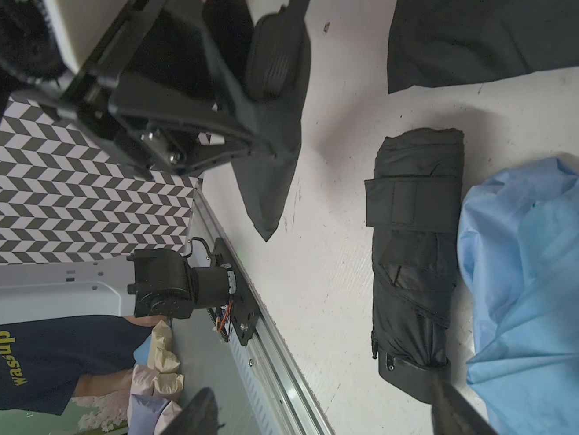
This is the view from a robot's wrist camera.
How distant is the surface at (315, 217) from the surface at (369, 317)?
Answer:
Roughly 11.3 cm.
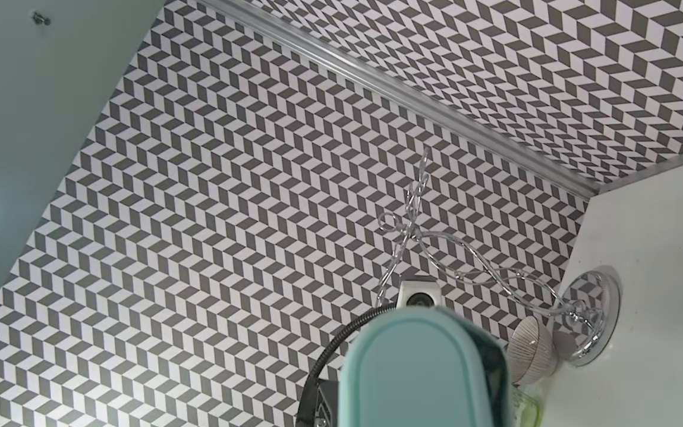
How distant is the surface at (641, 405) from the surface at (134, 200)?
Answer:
Roughly 81.1 cm.
